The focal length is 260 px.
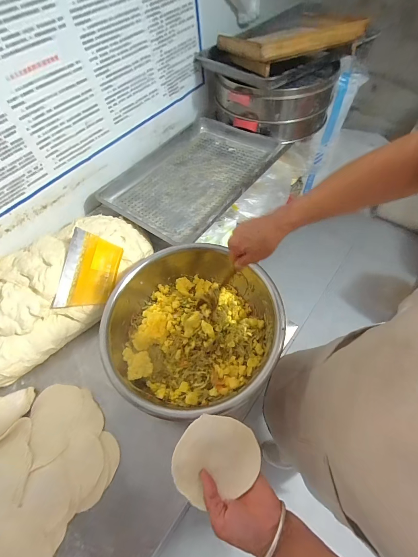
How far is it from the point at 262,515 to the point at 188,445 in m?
0.120

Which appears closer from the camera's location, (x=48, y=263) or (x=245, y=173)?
(x=48, y=263)

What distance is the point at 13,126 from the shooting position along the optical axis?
665mm

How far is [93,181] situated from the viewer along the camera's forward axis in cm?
92.3

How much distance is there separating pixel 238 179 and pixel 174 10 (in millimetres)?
560

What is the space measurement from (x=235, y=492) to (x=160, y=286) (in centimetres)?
47.1

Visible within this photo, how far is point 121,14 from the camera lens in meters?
0.710

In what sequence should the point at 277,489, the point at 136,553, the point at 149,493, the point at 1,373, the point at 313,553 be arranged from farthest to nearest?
the point at 277,489 > the point at 1,373 > the point at 149,493 > the point at 136,553 > the point at 313,553

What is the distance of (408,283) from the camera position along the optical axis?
64.40 inches

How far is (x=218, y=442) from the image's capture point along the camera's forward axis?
0.374 metres

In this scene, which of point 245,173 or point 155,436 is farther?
point 245,173

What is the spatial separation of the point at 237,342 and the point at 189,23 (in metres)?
1.076

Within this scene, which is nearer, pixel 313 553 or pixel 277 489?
pixel 313 553

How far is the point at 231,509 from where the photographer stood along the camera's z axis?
1.105 ft

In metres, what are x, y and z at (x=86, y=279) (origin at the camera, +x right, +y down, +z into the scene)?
(-0.302, 0.001, 0.652)

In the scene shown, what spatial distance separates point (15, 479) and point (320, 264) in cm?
184.7

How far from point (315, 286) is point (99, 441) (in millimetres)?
1630

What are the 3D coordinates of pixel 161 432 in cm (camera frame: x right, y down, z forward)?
(-11.0, 36.3, 62.8)

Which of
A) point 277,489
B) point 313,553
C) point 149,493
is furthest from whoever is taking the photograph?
point 277,489

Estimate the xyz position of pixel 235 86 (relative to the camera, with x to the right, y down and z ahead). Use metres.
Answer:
(0.100, -0.712, 0.934)

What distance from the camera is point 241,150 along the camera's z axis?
40.06 inches

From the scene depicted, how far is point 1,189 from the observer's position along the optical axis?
0.715m

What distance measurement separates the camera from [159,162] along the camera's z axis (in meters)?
1.007
